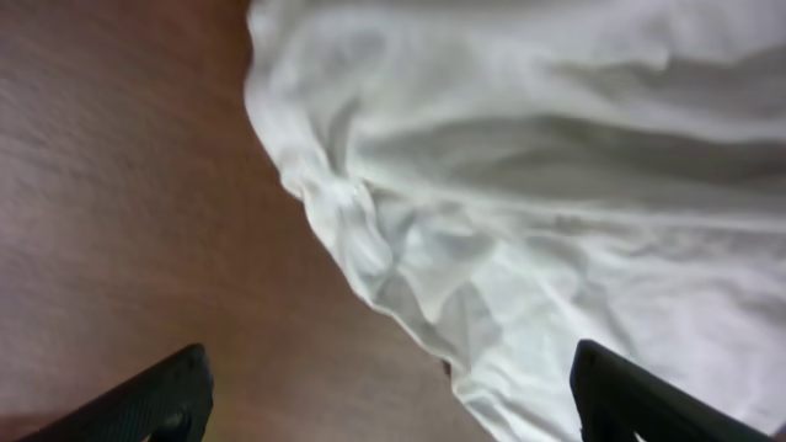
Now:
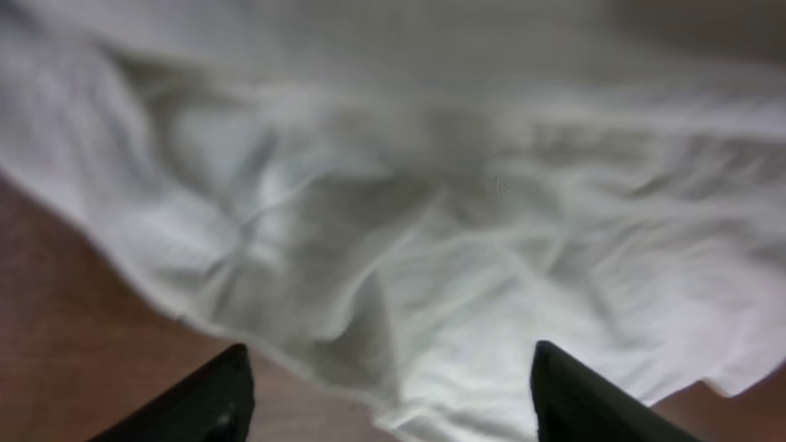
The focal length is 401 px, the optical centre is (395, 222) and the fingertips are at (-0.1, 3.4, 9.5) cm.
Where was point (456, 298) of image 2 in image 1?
[510, 311]
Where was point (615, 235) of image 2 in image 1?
[626, 281]
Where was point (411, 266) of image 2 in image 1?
[482, 287]
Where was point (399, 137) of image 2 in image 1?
[477, 216]
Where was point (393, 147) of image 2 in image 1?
[474, 220]
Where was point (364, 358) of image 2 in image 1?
[450, 342]
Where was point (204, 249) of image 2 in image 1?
[376, 265]
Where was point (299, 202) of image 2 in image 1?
[424, 245]
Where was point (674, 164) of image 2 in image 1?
[659, 238]
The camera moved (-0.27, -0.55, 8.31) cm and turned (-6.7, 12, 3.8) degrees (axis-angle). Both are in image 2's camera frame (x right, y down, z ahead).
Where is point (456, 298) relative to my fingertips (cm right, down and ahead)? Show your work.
Same point in image 1: (510, 311)
Lens distortion: small
Corrected for the turn = (510, 311) rotated by (6.7, -12, -3.8) degrees = (426, 256)
Shift in y = 256 − 298 = -42 px
Pixels from centre = 256 − 222 = 34 px
Depth = (focal length × move down − pixels from centre × move ahead) / shift = (401 × (-0.55) − 34 × 8.31) / (-42) = (-220.55 − 282.54) / (-42) = -503.09 / (-42) = 12.0 cm
Right of the camera = (x − centre x) × depth / focal length = (456 − 395) × 12.0 / 401 = 1.8 cm
Down from the camera = (y − centre y) × depth / focal length = (298 − 222) × 12.0 / 401 = 2.3 cm
From the fingertips = (right, down, depth) − fingertips = (1.8, 2.3, 12.0) − (-0.1, 3.4, 9.5) = (1.9, -1.1, 2.5) cm
Would closing now pinch that exact spot? no
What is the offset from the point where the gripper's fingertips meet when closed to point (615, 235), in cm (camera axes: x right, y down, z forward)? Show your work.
Same point in image 1: (626, 281)
Lens distortion: small
Corrected for the turn = (626, 281) rotated by (6.7, -12, -3.8) degrees = (525, 219)
Shift in x = 525 − 615 = -90 px
Pixels from centre = 525 − 395 = 130 px
Depth = (focal length × move right − pixels from centre × move ahead) / shift = (401 × (-0.27) − 130 × 8.31) / (-90) = (-108.27 − 1080.3) / (-90) = -1188.57 / (-90) = 13.2 cm
Right of the camera = (x − centre x) × depth / focal length = (615 − 395) × 13.2 / 401 = 7.2 cm
Down from the camera = (y − centre y) × depth / focal length = (235 − 222) × 13.2 / 401 = 0.4 cm
From the fingertips = (right, down, depth) − fingertips = (7.2, 0.4, 13.2) − (-0.1, 3.4, 9.5) = (7.3, -3.0, 3.7) cm
Would closing now pinch that exact spot? no
